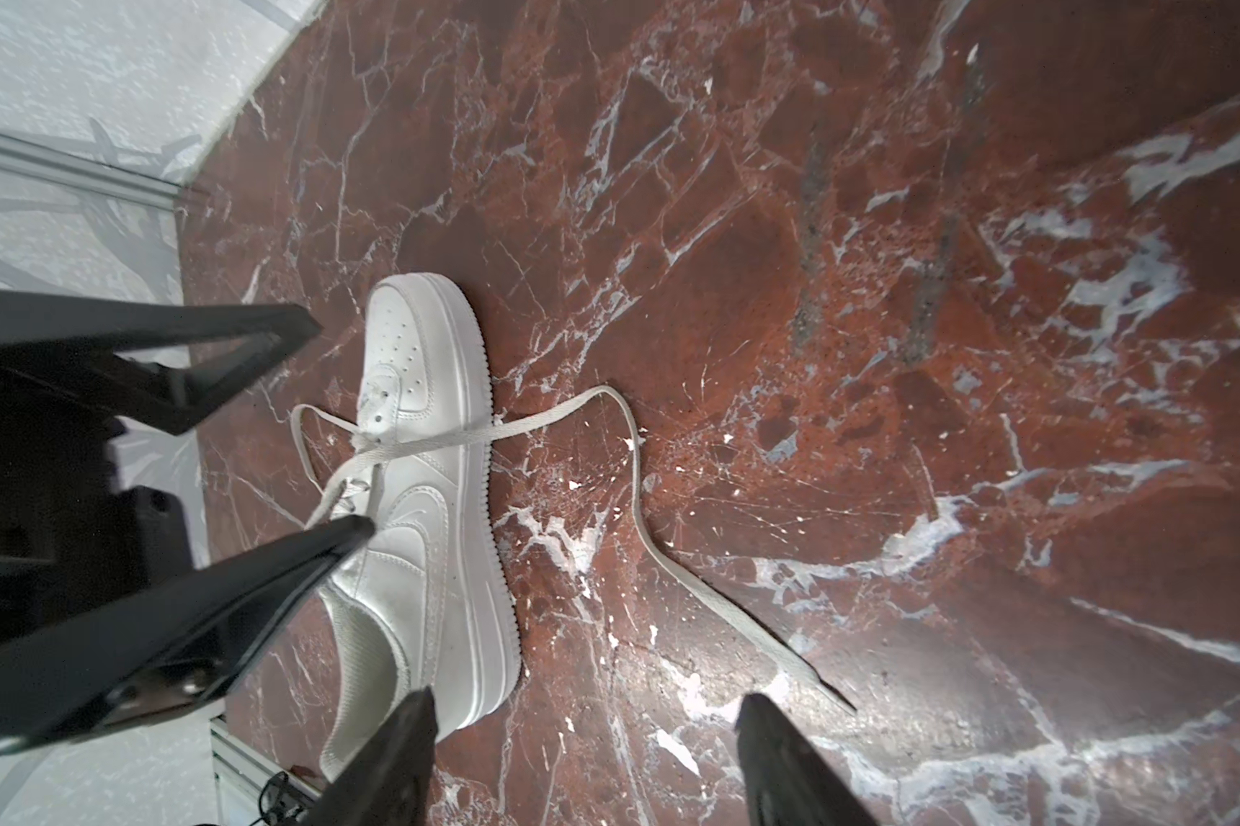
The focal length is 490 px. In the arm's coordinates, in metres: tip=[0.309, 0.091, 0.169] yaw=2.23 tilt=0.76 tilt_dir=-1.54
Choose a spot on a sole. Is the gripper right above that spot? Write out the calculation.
Sole: at (493, 634)
Where the gripper would land: (789, 537)
Offset right in the image ≈ -0.171 m
Offset up in the image ≈ -0.080 m
Image right, in the arm's axes = (cos(yaw), sin(yaw)) = (cos(2.23), sin(2.23)) = (-0.612, 0.790)
Image up, in the arm's axes = (-sin(yaw), cos(yaw)) = (-0.790, -0.612)
Move = offset right × image right + offset up × image up = -0.171 × (-0.612, 0.790) + (-0.080) × (-0.790, -0.612) = (0.168, -0.086) m
Target = tip + move = (0.309, 0.091) + (0.168, -0.086) = (0.477, 0.005) m
Distance to move = √(0.168² + (-0.086)²) = 0.189 m
Lined up (within 0.02 m)? 0.189 ≥ 0.02, so no
